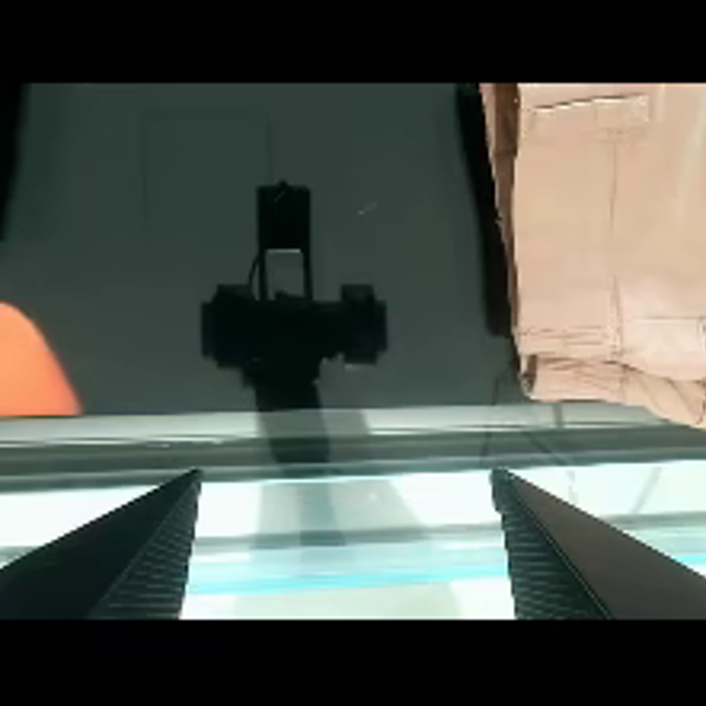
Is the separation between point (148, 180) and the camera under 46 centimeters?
Yes
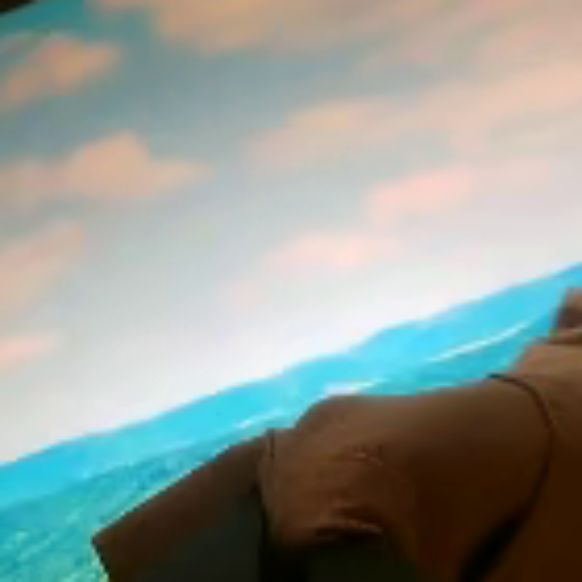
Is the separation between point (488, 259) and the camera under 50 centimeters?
No
